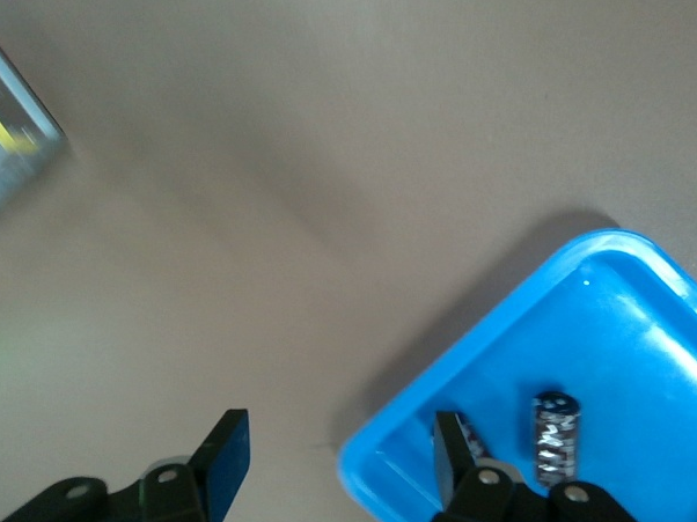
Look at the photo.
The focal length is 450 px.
In the approach direction, what's the distance between the fingertips and the blue tray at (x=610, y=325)?
13.0 cm.
What distance along the pointing axis separates the jaws from the dark cylindrical capacitor?
12.4 cm.
how far to strafe and how far to raise or lower to aim at the blue tray
Right: 16.9 cm and up: 1.8 cm.
what sideways move puts the gripper in line with the dark cylindrical capacitor?
Right: 13.2 cm.
